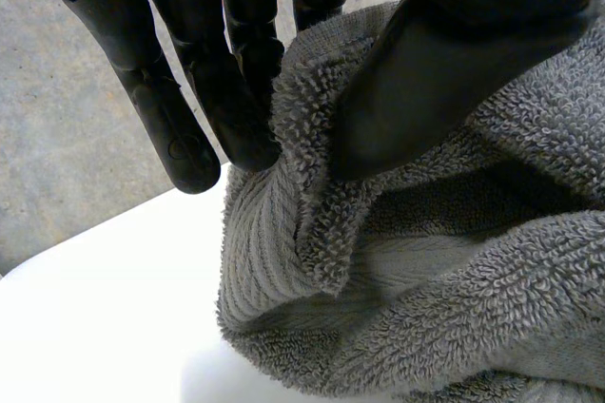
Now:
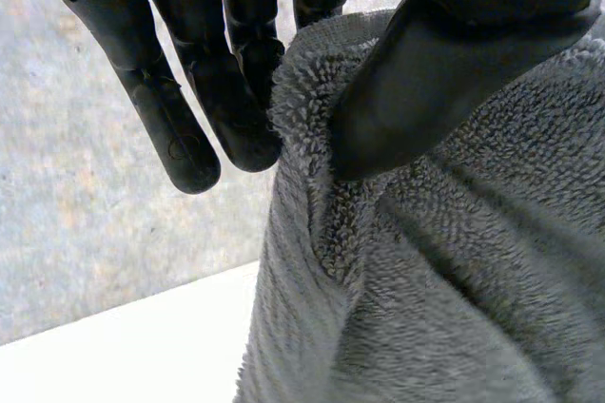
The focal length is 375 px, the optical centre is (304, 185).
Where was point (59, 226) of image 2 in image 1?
[112, 117]
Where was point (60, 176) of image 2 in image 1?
[99, 68]
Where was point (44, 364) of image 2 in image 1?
[134, 230]
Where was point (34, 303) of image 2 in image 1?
[111, 188]
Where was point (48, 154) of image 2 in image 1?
[83, 48]
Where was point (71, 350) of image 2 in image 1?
[152, 218]
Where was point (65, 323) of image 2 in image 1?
[141, 202]
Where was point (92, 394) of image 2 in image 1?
[179, 241]
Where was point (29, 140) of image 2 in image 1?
[61, 36]
